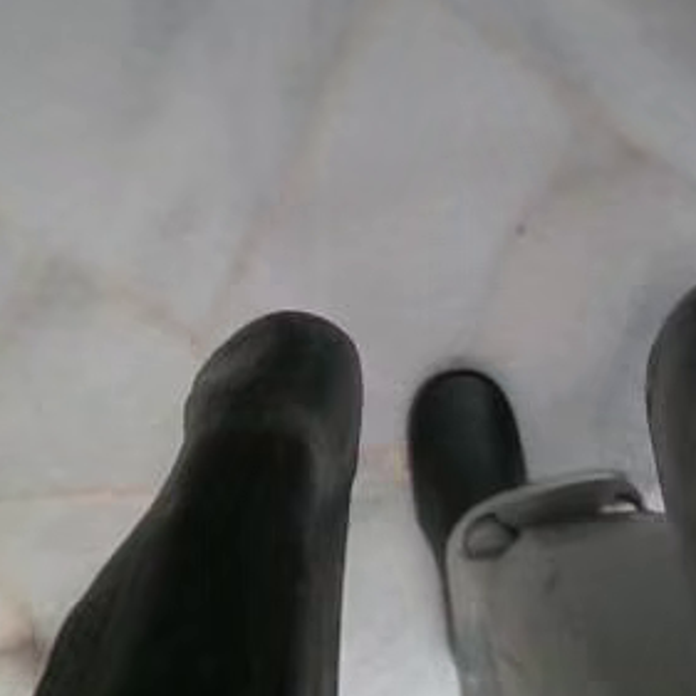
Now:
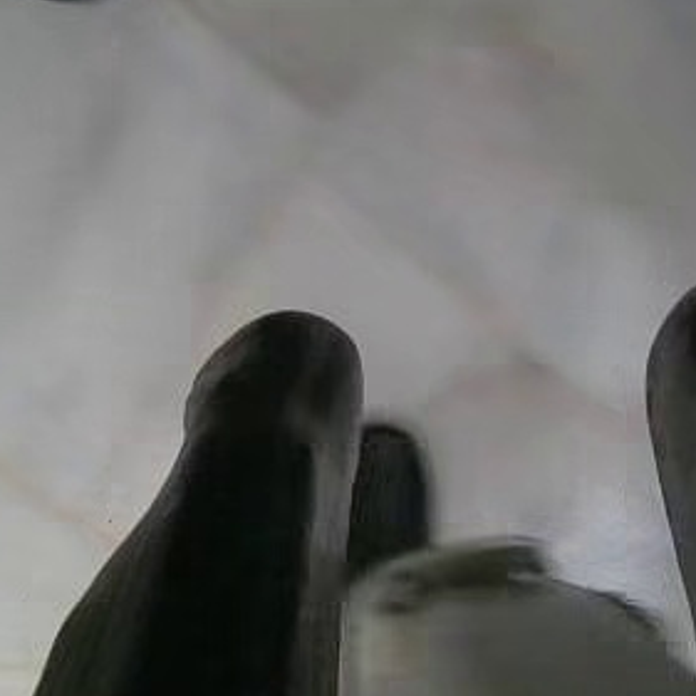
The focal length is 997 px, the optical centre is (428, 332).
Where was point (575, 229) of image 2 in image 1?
[668, 5]
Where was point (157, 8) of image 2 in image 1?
out of view
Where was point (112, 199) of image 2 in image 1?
[205, 18]
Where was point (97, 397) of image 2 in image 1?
[211, 215]
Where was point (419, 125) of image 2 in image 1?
out of view
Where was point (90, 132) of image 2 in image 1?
out of view
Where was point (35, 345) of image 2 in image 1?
[147, 169]
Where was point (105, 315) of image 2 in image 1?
[210, 134]
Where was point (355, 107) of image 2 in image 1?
out of view
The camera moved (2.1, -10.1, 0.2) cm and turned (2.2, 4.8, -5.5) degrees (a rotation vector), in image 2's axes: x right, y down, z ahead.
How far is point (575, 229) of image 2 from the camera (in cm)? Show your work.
Match in image 1: (668, 5)
Lens distortion: small
Without the rotation = (668, 5) rotated by (-2.2, -4.8, 5.5) degrees = (606, 72)
Parallax in y = 72 - 229 = -157 px
Pixels from centre = 72 - 332 = -260 px
Depth = (focal length * move down - pixels from centre * move ahead) / parallax = (997 * (-10.1) - (-260) * 0.2) / (-157) = (-10069.7 - (-52)) / (-157) = -10017.7 / (-157) = 63.8 cm
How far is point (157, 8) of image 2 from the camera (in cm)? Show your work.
Match in image 1: out of view, so can't triangulate
Depth by eye: about 58.4 cm
